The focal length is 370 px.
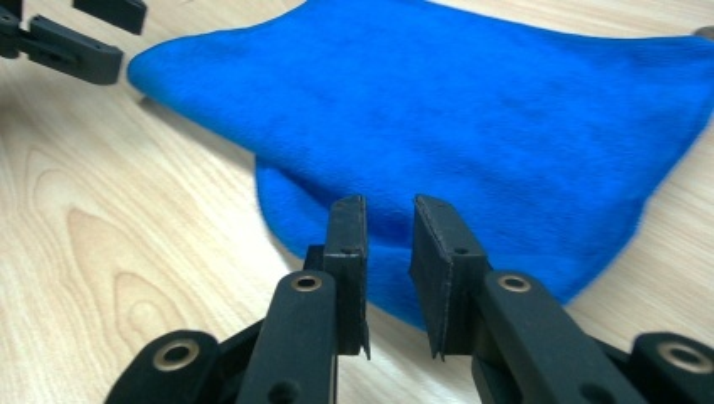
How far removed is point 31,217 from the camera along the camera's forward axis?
0.191m

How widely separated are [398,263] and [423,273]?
0.056 meters

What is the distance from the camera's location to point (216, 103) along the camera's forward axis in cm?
21.0

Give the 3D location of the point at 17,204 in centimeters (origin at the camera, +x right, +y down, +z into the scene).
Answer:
(-18.4, 0.1, 19.7)

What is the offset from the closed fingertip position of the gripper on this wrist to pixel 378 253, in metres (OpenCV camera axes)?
(0.001, 0.014, 0.046)

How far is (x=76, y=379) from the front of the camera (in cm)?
14.0

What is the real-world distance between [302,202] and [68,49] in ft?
0.497

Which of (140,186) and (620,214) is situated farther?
(140,186)

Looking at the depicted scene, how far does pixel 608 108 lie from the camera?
0.213 m

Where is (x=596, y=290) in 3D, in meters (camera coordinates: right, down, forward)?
(0.099, 0.036, 0.149)

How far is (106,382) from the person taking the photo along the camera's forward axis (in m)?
0.138

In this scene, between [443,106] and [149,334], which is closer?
[149,334]

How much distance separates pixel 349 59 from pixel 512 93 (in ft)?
0.371

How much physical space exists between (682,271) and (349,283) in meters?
0.160

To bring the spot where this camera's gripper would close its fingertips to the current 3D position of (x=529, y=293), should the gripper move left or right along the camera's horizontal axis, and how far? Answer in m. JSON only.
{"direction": "right", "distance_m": 0.023}

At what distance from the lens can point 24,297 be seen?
0.163 meters

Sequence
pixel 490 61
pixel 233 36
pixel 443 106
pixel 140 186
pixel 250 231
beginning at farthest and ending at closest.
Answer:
pixel 233 36 → pixel 490 61 → pixel 443 106 → pixel 140 186 → pixel 250 231

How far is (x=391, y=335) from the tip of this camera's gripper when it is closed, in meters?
0.053

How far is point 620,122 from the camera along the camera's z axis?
205mm

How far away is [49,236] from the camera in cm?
18.3

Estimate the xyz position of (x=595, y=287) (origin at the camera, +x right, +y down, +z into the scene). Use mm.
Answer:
(99, 35, 149)

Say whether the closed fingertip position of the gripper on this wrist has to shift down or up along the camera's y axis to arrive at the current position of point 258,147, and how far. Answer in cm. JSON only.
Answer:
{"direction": "up", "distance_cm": 3.7}

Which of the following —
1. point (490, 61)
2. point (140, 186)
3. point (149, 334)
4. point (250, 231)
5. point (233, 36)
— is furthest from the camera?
point (233, 36)

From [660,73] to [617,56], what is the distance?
28 millimetres

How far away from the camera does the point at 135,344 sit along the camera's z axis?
0.147 metres

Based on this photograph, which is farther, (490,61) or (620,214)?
(490,61)

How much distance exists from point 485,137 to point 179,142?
0.181 meters
